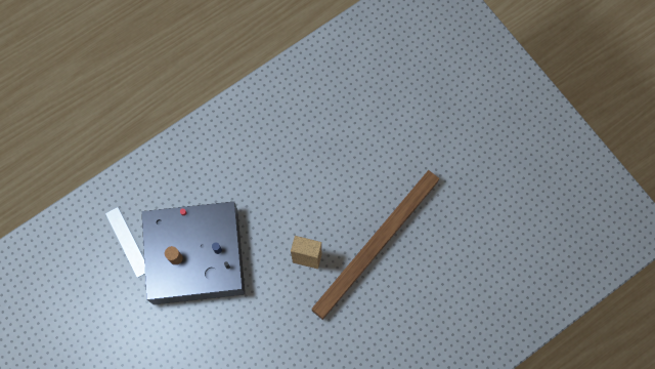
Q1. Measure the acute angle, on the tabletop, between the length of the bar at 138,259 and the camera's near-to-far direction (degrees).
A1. around 30 degrees

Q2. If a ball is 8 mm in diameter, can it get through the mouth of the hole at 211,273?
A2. yep

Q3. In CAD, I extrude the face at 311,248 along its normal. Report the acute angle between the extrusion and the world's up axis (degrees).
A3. around 0 degrees

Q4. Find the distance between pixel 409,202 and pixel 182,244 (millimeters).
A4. around 295 mm

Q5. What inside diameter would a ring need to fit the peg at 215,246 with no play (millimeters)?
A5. around 10 mm

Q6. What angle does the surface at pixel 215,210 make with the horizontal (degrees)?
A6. around 0 degrees

